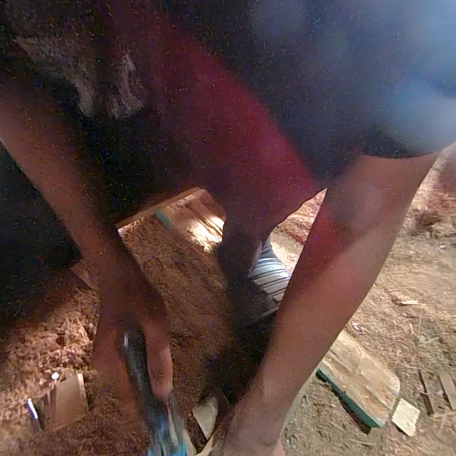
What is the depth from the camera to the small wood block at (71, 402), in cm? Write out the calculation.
Edge pixels: (69, 376), (69, 425)
Real size across the view ~ 7.5 cm
Apparent size = 425 - 376 = 49 px
Focal length ~ 260 px
Distance from the camera = focal length * real size / apparent size = 260 * 7.5 / 49 = 39.8 cm
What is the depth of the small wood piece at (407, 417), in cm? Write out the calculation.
Edge pixels: (413, 405), (401, 431)
Real size across the view ~ 4.3 cm
Apparent size = sqrt((413 - 401)**2 + (431 - 405)**2) = 29 px
Distance from the camera = focal length * real size / apparent size = 260 * 4.3 / 29 = 38.6 cm
